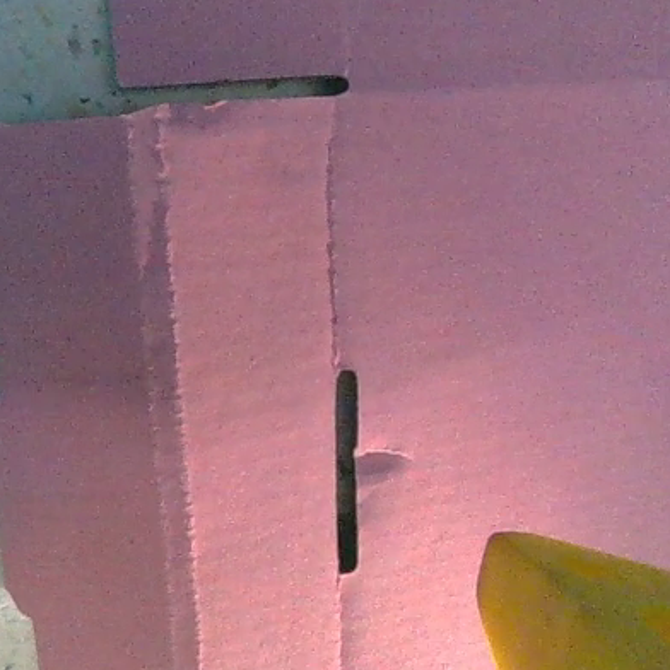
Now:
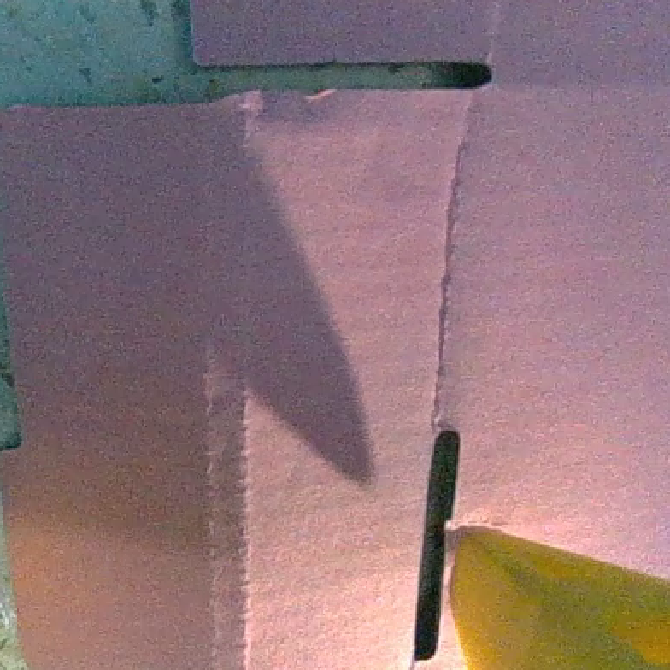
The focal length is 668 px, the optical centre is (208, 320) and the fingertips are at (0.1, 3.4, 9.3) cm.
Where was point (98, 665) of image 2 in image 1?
[70, 589]
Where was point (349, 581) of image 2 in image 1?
[276, 502]
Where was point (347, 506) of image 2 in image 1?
[268, 436]
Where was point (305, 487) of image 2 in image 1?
[231, 420]
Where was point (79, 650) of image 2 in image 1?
[54, 577]
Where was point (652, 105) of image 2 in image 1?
[478, 103]
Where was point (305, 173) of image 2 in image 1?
[209, 165]
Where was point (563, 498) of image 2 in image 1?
[450, 425]
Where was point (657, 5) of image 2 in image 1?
[469, 26]
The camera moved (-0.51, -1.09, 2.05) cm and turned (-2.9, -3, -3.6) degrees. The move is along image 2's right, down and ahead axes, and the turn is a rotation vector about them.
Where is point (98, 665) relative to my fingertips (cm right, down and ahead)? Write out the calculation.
Match in image 1: (70, 589)
Lens distortion: small
Corrected for the turn = (70, 589) rotated by (2.9, 3, 3.6) degrees = (93, 540)
Disparity in y = 540 - 665 = -125 px
Pixels from centre = 540 - 320 = 220 px
Depth = (focal length * move down - pixels from centre * move ahead) / disparity = (668 * (-1.09) - 220 * 2.05) / (-125) = (-728.12 - 451) / (-125) = -1179.12 / (-125) = 9.4 cm
Right of the camera = (x - centre x) * depth / focal length = (98 - 208) * 9.4 / 668 = -1.5 cm
Down from the camera = (y - centre y) * depth / focal length = (665 - 320) * 9.4 / 668 = 4.9 cm
Offset = (right, down, depth) - fingertips = (-1.5, 4.9, 9.4) - (0.1, 3.4, 9.3) = (-1.6, 1.5, 0.1) cm
Would closing now pinch that exact spot? maybe
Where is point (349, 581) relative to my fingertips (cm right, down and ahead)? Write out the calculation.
Match in image 1: (276, 502)
Lens distortion: small
Corrected for the turn = (276, 502) rotated by (2.9, 3, 3.6) degrees = (300, 472)
Disparity in y = 472 - 581 = -109 px
Pixels from centre = 472 - 320 = 152 px
Depth = (focal length * move down - pixels from centre * move ahead) / disparity = (668 * (-1.09) - 152 * 2.05) / (-109) = (-728.12 - 311.6) / (-109) = -1039.72 / (-109) = 9.5 cm
Right of the camera = (x - centre x) * depth / focal length = (349 - 208) * 9.5 / 668 = 2.0 cm
Down from the camera = (y - centre y) * depth / focal length = (581 - 320) * 9.5 / 668 = 3.7 cm
Offset = (right, down, depth) - fingertips = (2.0, 3.7, 9.5) - (0.1, 3.4, 9.3) = (1.9, 0.3, 0.2) cm
Would closing now pinch that exact spot? yes
